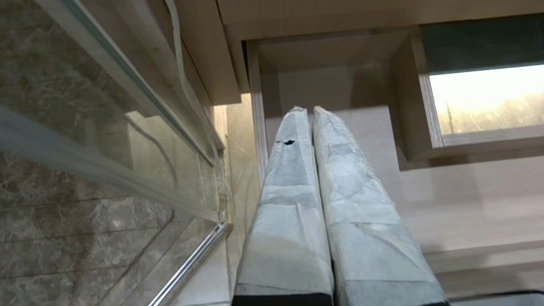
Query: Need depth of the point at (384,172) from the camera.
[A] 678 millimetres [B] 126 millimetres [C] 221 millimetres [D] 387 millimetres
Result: [A]
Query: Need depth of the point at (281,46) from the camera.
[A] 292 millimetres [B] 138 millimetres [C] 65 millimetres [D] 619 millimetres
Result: [D]
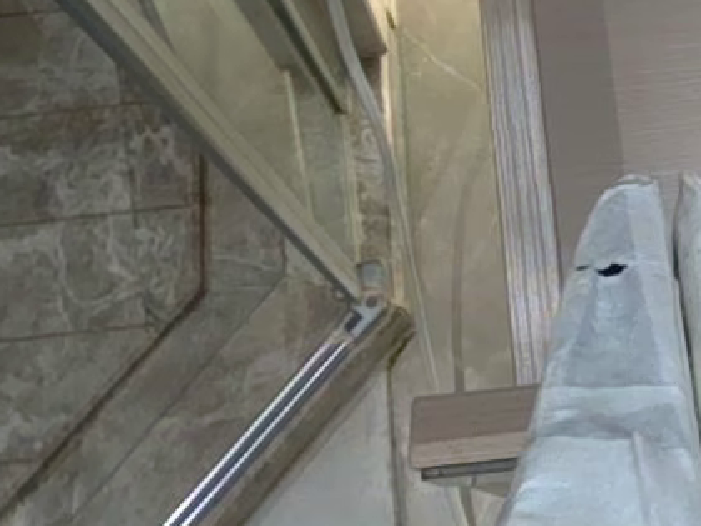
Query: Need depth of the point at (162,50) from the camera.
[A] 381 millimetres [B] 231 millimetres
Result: [A]
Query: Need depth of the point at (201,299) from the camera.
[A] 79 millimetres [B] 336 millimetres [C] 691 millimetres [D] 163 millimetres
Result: [C]
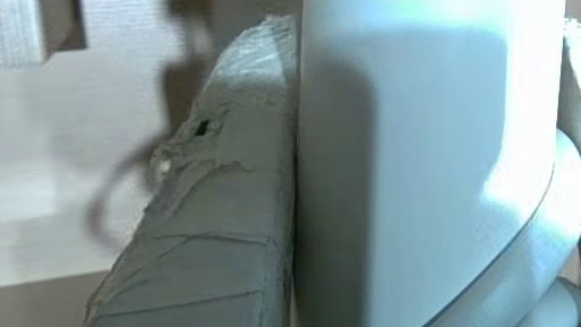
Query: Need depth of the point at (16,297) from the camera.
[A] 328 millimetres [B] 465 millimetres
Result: [B]
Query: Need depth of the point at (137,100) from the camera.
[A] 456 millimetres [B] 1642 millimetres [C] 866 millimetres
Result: [A]
